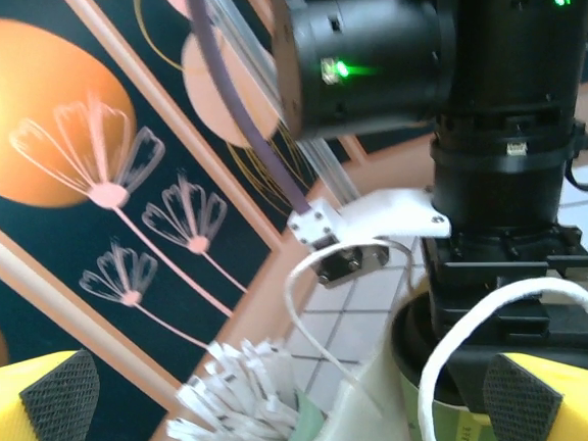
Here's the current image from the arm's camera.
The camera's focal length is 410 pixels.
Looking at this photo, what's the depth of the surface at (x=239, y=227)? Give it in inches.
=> around 30.6 in
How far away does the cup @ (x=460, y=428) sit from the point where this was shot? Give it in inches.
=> around 8.9 in
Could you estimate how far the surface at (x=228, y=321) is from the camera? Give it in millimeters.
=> around 722 mm
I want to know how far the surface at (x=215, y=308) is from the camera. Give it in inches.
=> around 27.8 in
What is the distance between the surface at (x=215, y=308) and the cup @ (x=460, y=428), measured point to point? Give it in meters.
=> around 0.536 m
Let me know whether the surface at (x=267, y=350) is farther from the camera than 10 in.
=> yes
